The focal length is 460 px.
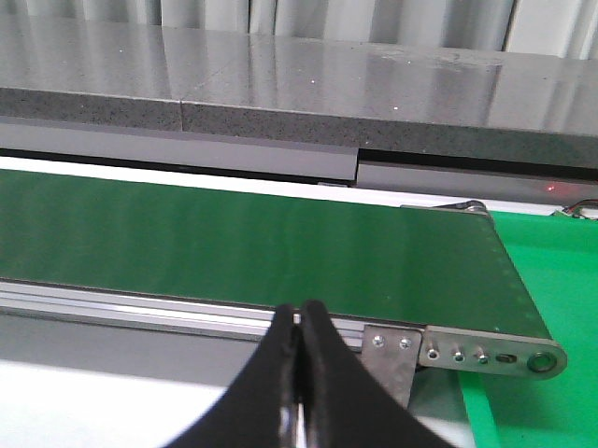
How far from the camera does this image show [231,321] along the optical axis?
28.5cm

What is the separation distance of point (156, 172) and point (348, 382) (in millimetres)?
556

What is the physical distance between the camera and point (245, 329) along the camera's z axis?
28.5 cm

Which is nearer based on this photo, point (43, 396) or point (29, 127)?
point (43, 396)

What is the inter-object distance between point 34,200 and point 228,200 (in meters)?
0.16

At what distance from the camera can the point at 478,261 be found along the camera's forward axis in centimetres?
33.4

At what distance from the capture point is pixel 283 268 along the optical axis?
31.6cm

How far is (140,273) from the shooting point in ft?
0.99

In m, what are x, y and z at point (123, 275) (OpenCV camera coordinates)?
(-0.111, 0.040, 0.299)

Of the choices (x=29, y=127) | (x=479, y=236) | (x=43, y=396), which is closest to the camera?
(x=43, y=396)

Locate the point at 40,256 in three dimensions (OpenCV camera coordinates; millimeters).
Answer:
(-172, 29, 313)

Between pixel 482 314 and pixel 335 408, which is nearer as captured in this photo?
pixel 335 408

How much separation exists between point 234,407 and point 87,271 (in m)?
0.26

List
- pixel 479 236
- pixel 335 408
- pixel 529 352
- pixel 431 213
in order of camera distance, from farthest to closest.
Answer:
pixel 431 213 > pixel 479 236 > pixel 529 352 > pixel 335 408

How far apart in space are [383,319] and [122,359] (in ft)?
0.62

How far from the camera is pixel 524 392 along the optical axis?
319 millimetres

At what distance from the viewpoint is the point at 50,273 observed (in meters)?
0.30

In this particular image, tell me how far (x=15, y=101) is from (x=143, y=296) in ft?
1.40

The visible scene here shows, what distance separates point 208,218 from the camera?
36.9 cm

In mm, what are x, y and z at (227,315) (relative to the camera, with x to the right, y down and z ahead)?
(-42, 63, 283)

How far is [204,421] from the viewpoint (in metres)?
0.07

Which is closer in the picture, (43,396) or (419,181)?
(43,396)

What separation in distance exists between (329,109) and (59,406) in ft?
1.38
